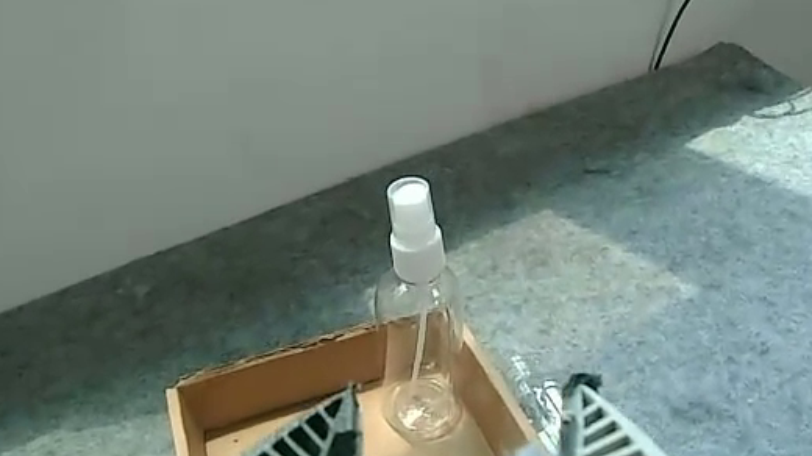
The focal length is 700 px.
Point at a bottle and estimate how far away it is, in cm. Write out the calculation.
Pixel: (417, 303)
Edge pixels: (375, 313), (459, 306)
Size in the image = sqrt((459 - 375)**2 + (313 - 306)**2) = 84 px
Physical size ~ 4.0 cm
Distance from the camera = focal length * physical size / size in the image = 700 * 4.0 / 84 = 33.3 cm
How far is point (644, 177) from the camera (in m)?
0.53
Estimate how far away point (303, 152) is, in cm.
50.6
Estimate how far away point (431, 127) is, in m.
0.56
